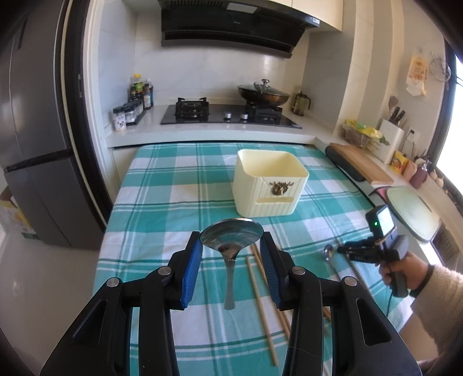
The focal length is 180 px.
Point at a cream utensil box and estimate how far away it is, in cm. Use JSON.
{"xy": [269, 185], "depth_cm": 38.6}
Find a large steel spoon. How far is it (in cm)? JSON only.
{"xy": [231, 243], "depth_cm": 10.9}
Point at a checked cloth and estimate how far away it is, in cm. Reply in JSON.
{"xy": [162, 185], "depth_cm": 50.6}
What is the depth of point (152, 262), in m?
0.315
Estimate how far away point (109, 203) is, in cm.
76.0
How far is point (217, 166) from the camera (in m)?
0.613
